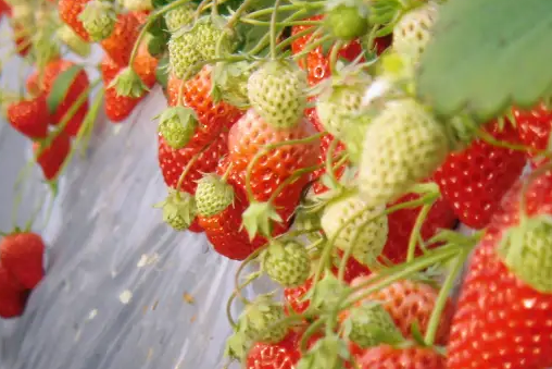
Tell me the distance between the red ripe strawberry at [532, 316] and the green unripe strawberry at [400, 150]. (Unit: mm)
55

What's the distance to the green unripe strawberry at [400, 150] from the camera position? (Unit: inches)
12.9

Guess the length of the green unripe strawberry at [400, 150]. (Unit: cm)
2.3

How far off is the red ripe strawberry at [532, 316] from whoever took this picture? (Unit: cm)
35.6

